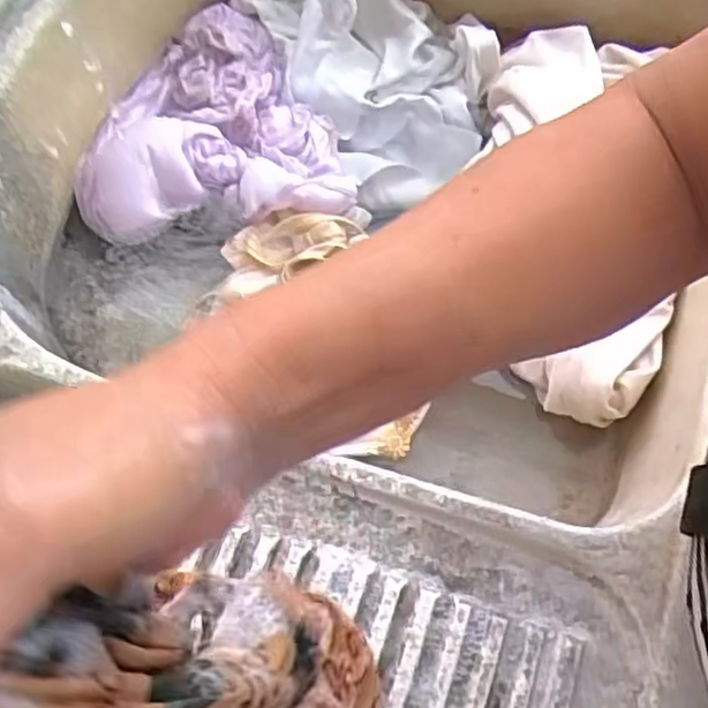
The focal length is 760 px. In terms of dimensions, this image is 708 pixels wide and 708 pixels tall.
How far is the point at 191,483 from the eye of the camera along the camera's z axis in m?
0.176

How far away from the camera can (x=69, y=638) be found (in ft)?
0.547

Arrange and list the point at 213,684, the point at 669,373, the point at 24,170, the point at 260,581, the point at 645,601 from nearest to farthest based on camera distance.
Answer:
the point at 213,684
the point at 260,581
the point at 645,601
the point at 669,373
the point at 24,170

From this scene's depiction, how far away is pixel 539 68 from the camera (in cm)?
61.5

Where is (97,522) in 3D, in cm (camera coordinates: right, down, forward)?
(-5.3, 3.5, 15.5)

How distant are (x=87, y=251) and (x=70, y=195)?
4.8 centimetres

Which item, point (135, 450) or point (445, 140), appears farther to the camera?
point (445, 140)

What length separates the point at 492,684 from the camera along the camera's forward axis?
37.4cm

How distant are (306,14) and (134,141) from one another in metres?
0.217

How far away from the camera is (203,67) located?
2.215 feet

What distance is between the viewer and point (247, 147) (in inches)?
25.66

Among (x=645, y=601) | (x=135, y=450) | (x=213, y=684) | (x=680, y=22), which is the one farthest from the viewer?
(x=680, y=22)

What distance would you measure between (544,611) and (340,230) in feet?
1.080

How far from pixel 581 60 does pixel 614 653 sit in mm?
463

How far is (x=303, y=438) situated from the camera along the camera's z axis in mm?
220

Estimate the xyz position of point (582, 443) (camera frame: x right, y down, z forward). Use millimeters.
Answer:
(166, 65, 547)

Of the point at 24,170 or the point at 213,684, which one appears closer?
the point at 213,684

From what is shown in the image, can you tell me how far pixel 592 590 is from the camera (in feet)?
1.256

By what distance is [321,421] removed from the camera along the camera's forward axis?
220 mm

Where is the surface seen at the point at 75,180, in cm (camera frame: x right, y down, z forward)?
(-22.9, -14.2, 62.4)

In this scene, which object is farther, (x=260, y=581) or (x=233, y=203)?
(x=233, y=203)

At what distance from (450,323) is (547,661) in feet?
0.742

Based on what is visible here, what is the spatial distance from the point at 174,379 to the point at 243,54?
0.574 meters
